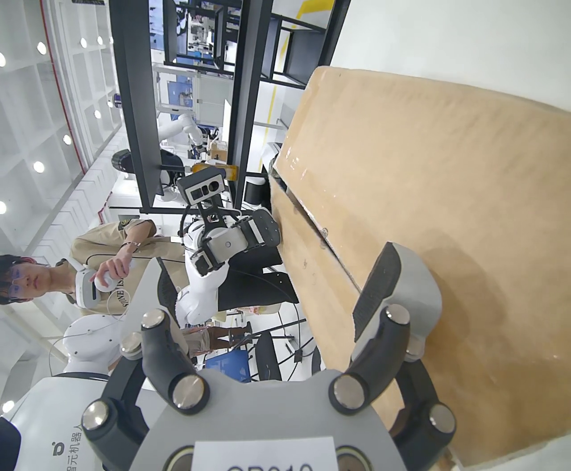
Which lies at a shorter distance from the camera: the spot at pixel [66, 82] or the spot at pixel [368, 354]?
The spot at pixel [368, 354]
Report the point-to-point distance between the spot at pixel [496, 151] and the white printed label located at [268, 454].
About 5.5 inches
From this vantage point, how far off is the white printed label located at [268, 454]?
About 1.8 inches
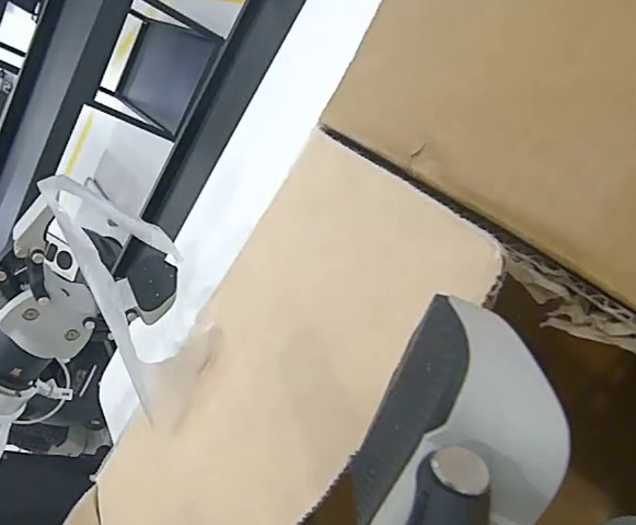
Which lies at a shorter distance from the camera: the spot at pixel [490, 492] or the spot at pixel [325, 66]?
The spot at pixel [490, 492]
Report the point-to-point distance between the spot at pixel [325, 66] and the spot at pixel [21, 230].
About 12.5 inches
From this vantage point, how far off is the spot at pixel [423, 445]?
About 3.2 inches
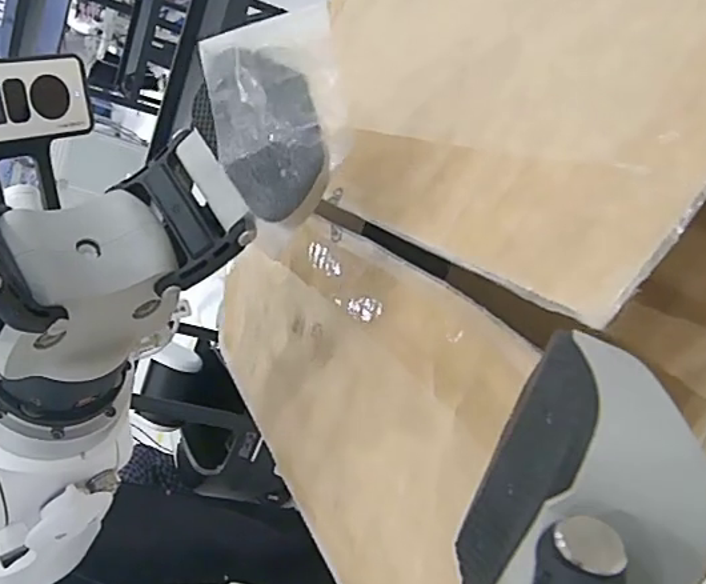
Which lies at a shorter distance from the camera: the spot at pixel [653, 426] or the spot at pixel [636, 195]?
The spot at pixel [653, 426]
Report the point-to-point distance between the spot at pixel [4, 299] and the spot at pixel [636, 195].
About 6.8 inches
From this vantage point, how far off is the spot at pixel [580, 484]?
About 3.2 inches
